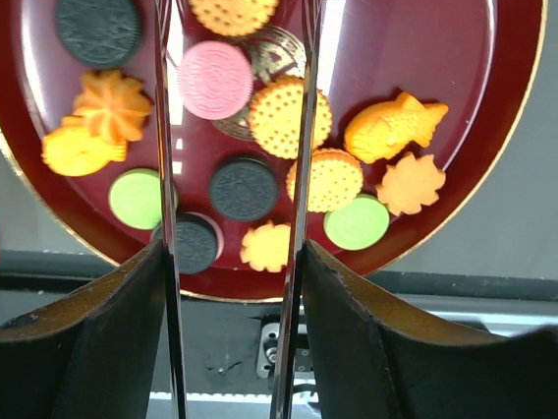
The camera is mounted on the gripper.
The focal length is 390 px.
### Suppose the plate at (447, 29) gets bumped leftward in the photo. Does that move it toward the centre?
yes

### From the camera's perspective, should a hand pushing the black cookie at (98, 22) sideways away from the gripper start on its left or right side?
right

### If the image were flipped left-to-right, on which side of the black cookie at (98, 22) would the round orange cookie at (277, 103) be, left or right?
left

### Using top-left origin pixel coordinates, which of the black cookie at (98, 22) or the round orange cookie at (277, 103) has the maximum vertical coordinate?
the round orange cookie

